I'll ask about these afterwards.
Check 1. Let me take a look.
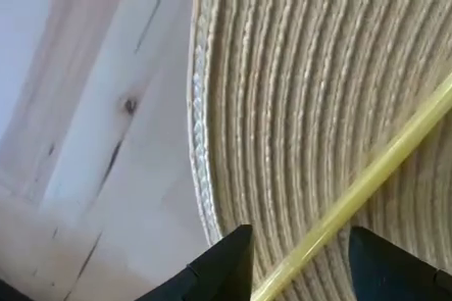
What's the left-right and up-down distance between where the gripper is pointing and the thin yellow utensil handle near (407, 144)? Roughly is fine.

I'd say 3 cm to the right and 3 cm up.

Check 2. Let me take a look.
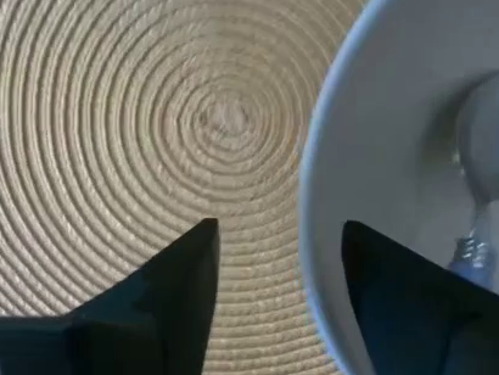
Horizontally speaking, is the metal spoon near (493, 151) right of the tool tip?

yes

